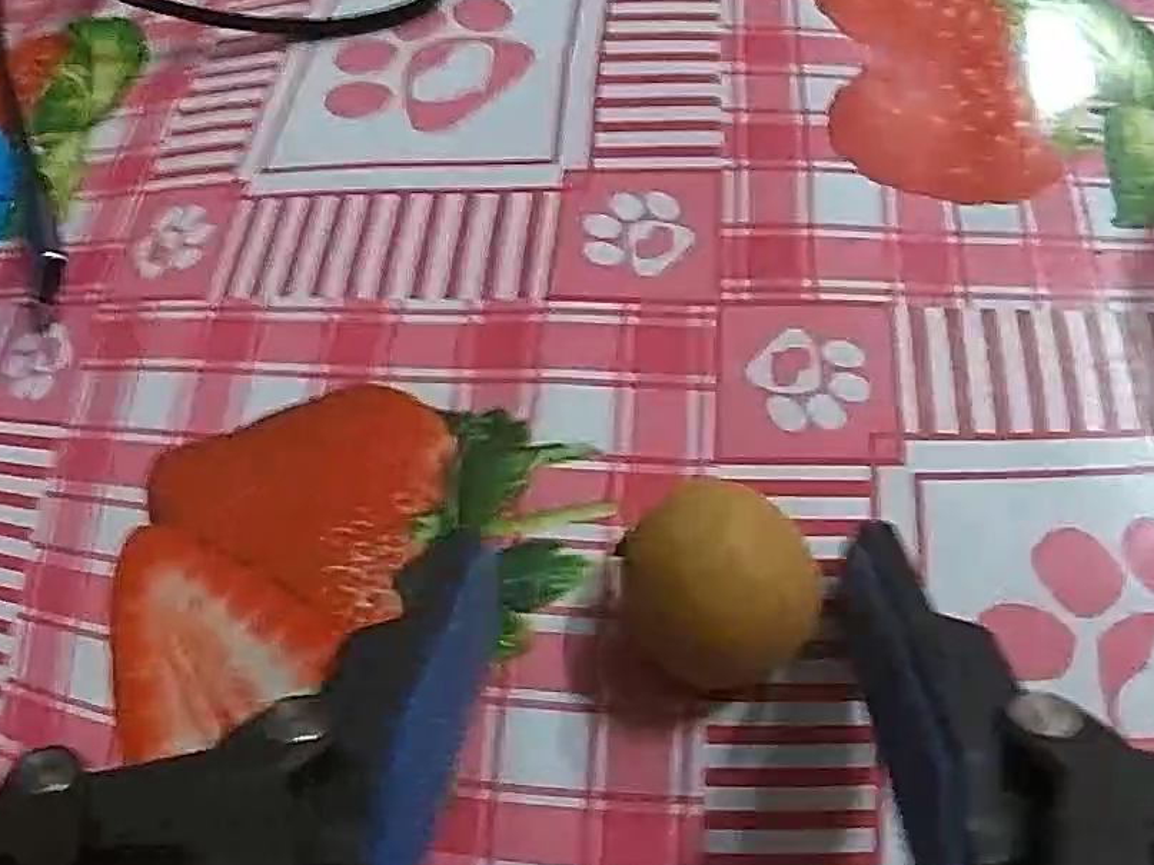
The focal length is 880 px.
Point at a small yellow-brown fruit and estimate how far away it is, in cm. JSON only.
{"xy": [721, 602], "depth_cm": 10.3}
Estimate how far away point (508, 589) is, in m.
0.124
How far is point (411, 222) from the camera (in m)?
0.158
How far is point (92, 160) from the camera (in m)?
0.176
